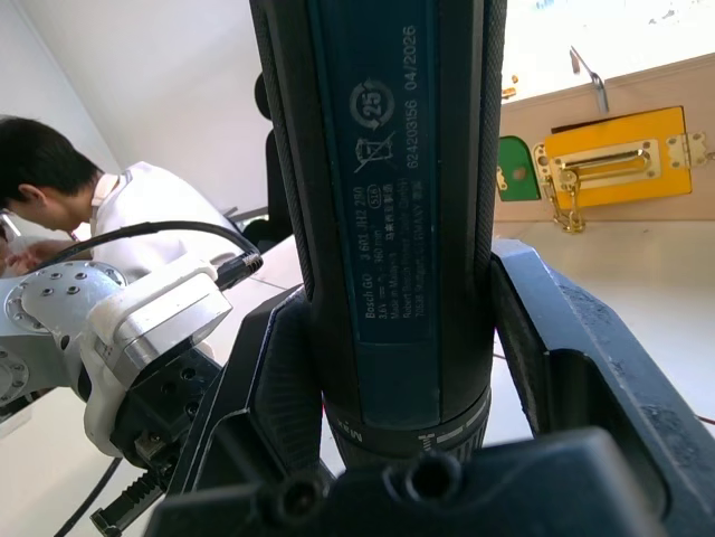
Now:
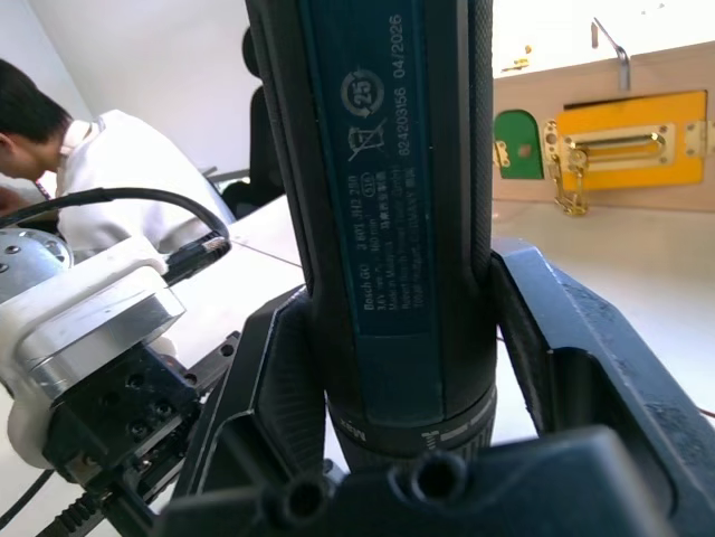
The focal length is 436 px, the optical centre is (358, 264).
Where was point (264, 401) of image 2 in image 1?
on the gripper
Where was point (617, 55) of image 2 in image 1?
[592, 80]
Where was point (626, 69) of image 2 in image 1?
[602, 93]
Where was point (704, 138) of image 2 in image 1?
[687, 150]
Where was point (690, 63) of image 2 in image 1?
[663, 83]
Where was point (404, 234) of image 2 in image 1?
moved
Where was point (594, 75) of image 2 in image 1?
[576, 100]
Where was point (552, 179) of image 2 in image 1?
[548, 199]
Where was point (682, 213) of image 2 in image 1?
[677, 223]
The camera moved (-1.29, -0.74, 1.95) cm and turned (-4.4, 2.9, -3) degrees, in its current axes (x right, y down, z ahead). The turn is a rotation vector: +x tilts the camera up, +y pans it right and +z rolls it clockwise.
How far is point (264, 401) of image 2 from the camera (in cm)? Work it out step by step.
Same point in image 1: it moves with the camera, so can't triangulate
Depth by eye ~ 6.2 cm
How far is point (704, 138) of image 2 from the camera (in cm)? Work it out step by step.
Same point in image 1: (687, 150)
Lens distortion: small
With the camera's turn undone = (687, 150) rotated by (4.4, -2.9, 3) degrees = (666, 135)
Disparity in x = 666 - 704 = -38 px
Pixels from centre = 666 - 358 = 308 px
Depth = (focal length * move right - pixels from centre * move ahead) / disparity = (436 * (-1.29) - 308 * 1.95) / (-38) = (-562.44 - 600.6) / (-38) = -1163.04 / (-38) = 30.6 cm
